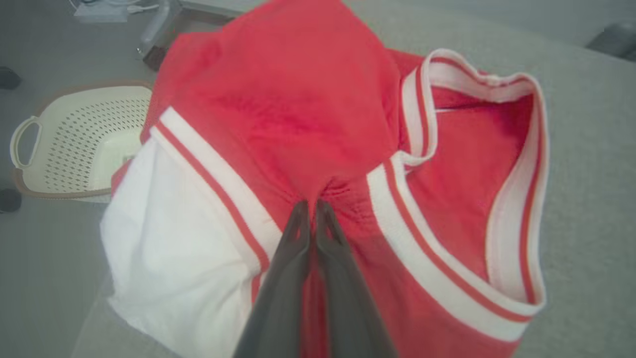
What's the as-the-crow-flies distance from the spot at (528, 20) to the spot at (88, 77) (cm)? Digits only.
107
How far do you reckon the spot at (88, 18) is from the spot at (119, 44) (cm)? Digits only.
19
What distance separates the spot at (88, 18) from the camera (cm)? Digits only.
75
